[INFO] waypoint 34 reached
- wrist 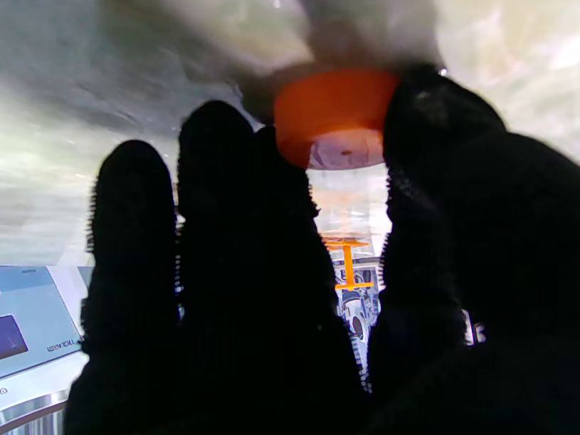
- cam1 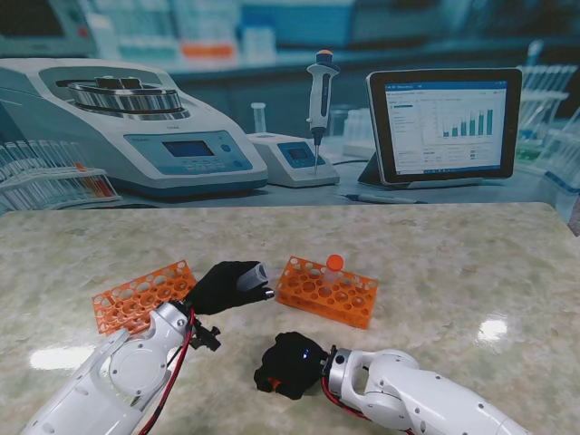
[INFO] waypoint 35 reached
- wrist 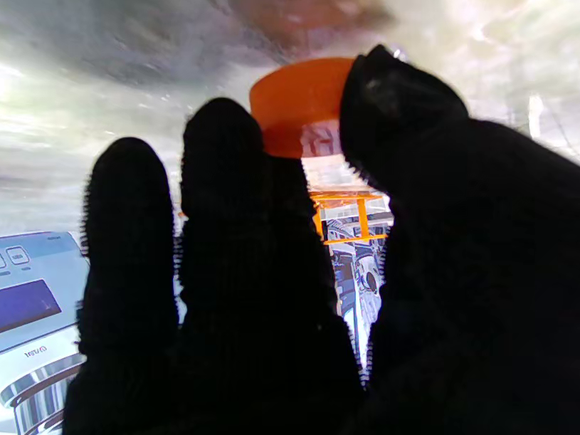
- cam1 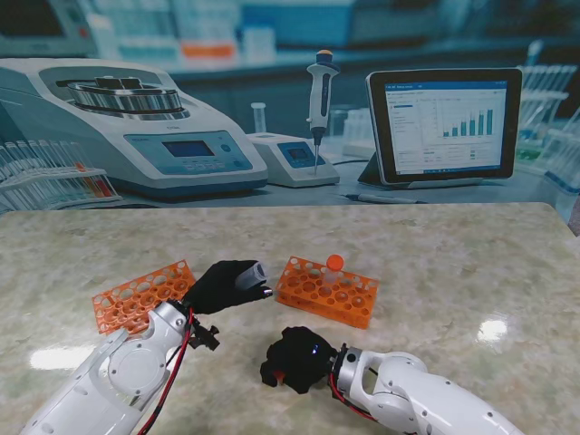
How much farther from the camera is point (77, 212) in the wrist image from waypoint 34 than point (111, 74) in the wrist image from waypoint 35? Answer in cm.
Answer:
10.5 cm
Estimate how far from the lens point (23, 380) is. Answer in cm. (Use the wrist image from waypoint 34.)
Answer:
63.2 cm
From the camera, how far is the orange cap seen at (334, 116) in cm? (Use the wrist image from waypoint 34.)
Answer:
8.4 cm
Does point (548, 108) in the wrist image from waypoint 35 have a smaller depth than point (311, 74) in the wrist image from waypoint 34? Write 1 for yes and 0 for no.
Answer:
0
